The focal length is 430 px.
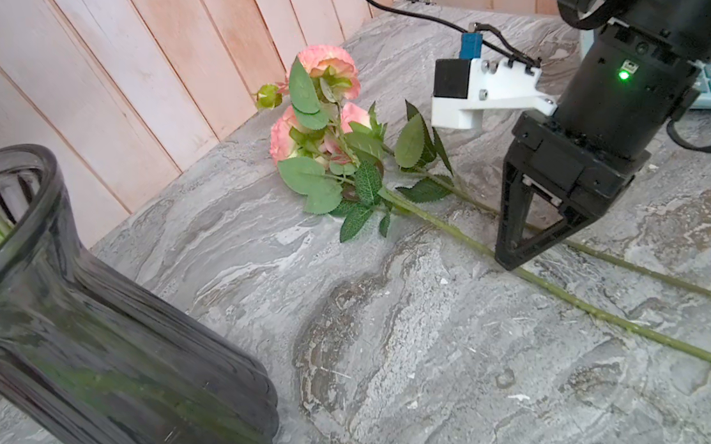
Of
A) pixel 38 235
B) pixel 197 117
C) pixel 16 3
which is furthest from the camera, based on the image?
pixel 197 117

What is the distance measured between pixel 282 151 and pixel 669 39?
12.92 inches

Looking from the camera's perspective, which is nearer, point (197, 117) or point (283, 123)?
point (283, 123)

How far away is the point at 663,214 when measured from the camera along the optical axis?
31.6cm

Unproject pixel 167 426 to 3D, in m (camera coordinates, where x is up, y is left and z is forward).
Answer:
(-0.097, 0.095, 0.219)

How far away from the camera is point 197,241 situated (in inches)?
17.99

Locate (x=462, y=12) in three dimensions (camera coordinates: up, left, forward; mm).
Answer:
(276, -152, 600)

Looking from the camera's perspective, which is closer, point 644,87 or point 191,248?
point 644,87

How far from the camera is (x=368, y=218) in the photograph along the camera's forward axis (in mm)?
403

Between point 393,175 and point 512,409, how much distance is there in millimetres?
233

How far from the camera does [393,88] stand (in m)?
0.531

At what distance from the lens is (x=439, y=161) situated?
0.427 m

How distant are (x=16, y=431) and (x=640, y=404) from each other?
47.4 centimetres

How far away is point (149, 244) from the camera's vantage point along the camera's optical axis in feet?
1.560

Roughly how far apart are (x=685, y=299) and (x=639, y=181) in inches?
4.07

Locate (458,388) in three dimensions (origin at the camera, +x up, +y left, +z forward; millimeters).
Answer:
(-104, -69, 283)

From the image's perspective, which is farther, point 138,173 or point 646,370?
point 138,173

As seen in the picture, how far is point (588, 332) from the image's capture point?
11.02 inches

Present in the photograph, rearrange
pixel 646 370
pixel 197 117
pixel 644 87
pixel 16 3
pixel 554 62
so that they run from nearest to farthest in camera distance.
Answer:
pixel 644 87 < pixel 646 370 < pixel 16 3 < pixel 554 62 < pixel 197 117

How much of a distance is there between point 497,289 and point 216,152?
0.393m

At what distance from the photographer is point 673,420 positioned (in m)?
0.236

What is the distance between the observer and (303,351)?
33.6 centimetres

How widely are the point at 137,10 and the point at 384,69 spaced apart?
289 mm
